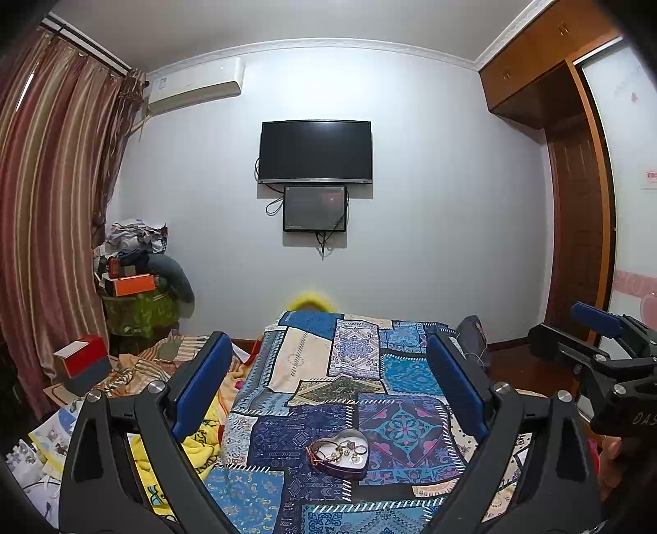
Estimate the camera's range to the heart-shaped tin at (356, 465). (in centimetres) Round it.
30cm
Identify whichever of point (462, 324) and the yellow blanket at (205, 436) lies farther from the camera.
point (462, 324)
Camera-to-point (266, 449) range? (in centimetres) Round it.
37cm
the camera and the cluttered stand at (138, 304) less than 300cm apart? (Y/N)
Y
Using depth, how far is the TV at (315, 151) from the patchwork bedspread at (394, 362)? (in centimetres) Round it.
131cm
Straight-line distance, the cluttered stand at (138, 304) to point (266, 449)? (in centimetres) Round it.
132cm
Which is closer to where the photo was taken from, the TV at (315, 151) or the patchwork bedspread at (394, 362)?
the patchwork bedspread
